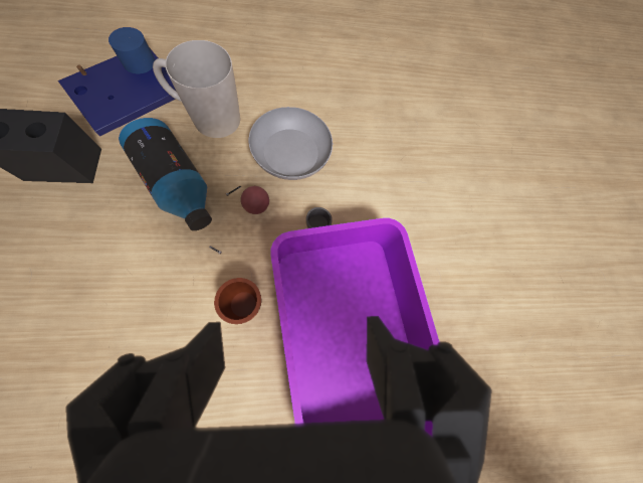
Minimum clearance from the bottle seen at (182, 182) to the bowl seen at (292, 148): 76 millimetres
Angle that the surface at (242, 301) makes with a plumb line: 90 deg
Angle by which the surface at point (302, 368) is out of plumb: 90 deg
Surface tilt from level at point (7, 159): 90 deg
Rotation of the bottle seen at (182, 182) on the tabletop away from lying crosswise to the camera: 54 deg
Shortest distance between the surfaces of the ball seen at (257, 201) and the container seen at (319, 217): 55 millimetres
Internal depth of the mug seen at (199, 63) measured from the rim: 97 millimetres
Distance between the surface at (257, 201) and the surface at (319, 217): 94 millimetres
